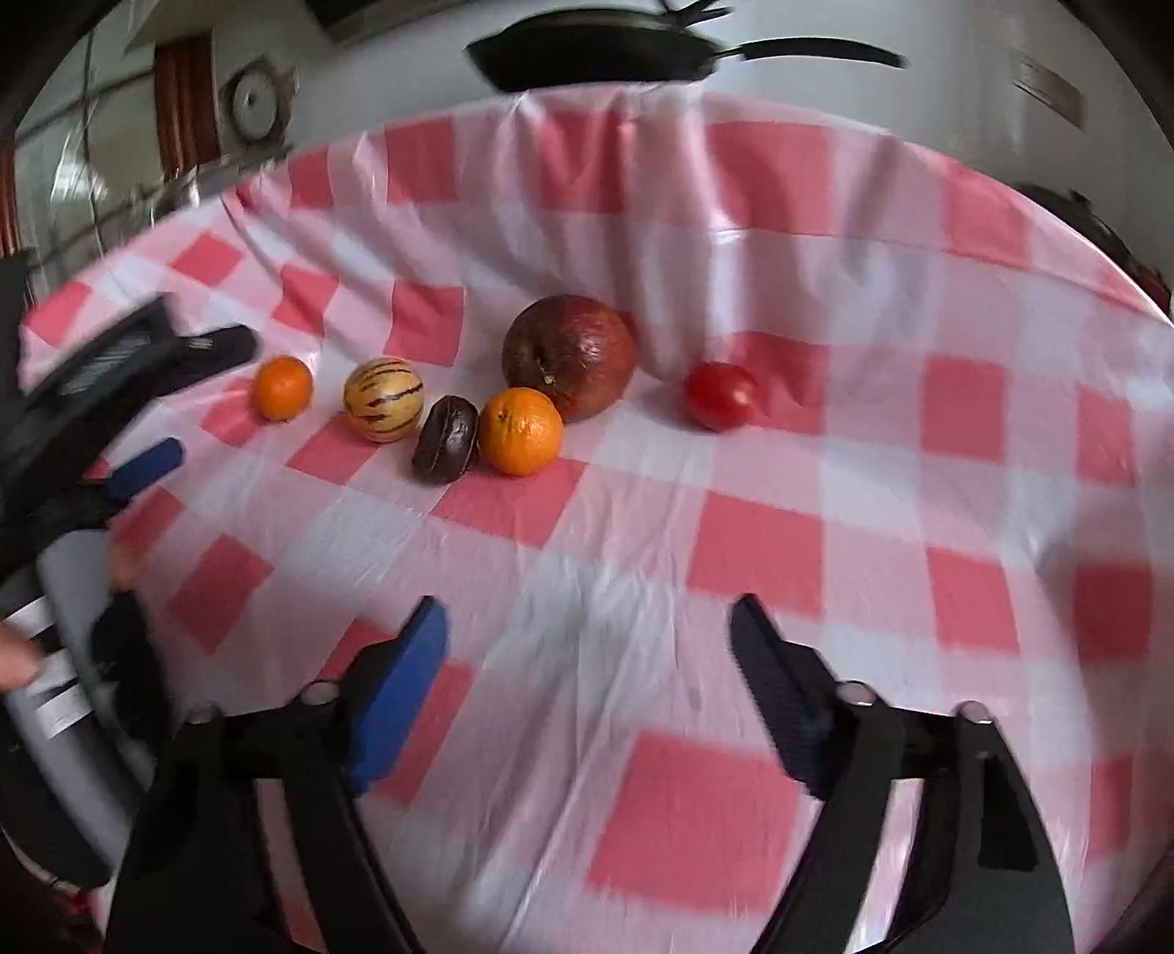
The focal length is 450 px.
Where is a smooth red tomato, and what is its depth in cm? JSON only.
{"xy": [722, 394], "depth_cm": 21.4}
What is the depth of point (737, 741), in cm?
12.1
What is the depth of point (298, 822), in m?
0.039
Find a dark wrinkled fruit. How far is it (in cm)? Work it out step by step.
Position in the image: (445, 438)
Opposite edges: (434, 485), (462, 397)
Size in pixels = sqrt((462 - 434)**2 + (485 - 397)**2) = 92 px
Physical size ~ 4.1 cm
Depth = focal length * physical size / size in pixels = 450 * 4.1 / 92 = 20.1 cm
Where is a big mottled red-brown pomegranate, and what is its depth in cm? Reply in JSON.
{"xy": [569, 354], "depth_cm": 19.8}
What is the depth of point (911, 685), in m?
0.125
